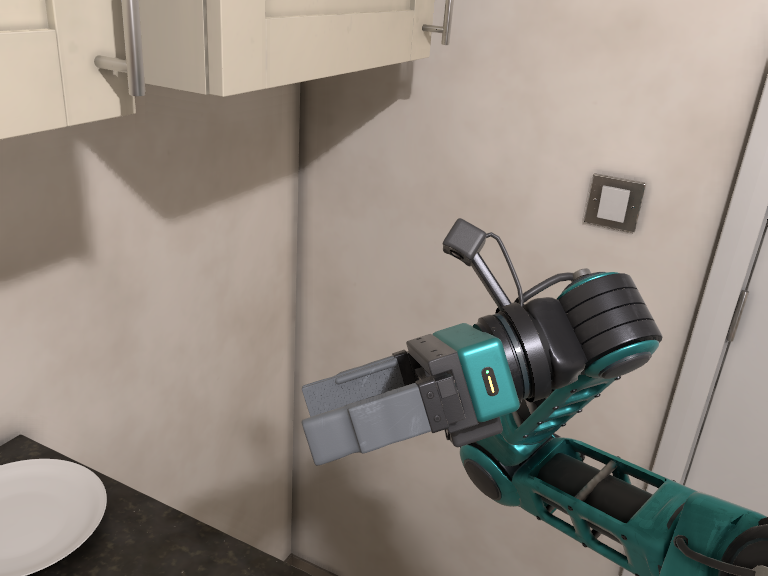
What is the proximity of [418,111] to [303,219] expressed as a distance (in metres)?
0.358

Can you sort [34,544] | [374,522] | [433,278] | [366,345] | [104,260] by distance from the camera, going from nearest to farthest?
[34,544]
[104,260]
[433,278]
[366,345]
[374,522]

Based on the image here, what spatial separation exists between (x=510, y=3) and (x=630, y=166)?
330 mm

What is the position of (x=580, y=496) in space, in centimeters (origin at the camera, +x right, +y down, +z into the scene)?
(17.5, 18.6, 62.7)

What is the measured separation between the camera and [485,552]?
1579mm

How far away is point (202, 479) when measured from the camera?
1.422 metres

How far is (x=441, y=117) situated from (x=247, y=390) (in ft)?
2.272

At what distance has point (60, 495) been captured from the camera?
0.867 m

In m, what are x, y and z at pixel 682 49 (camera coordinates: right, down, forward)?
(0.447, -0.358, 1.054)

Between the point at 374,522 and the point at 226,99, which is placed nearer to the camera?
the point at 226,99

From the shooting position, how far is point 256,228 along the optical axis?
136.9 centimetres

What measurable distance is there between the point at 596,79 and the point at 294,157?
1.987 ft

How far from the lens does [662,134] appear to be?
1.108 metres

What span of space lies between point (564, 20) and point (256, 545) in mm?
1345

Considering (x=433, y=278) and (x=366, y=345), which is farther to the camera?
(x=366, y=345)

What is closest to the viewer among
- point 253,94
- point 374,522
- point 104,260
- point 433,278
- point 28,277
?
point 28,277

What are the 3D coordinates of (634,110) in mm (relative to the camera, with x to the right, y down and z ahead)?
(397, -281, 1114)

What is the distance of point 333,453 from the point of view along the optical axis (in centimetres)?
42.3

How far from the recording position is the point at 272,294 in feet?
4.863

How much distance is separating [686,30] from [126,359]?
1002 mm

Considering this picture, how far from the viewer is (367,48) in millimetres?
912

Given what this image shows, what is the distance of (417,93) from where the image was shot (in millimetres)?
1272

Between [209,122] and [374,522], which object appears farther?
[374,522]
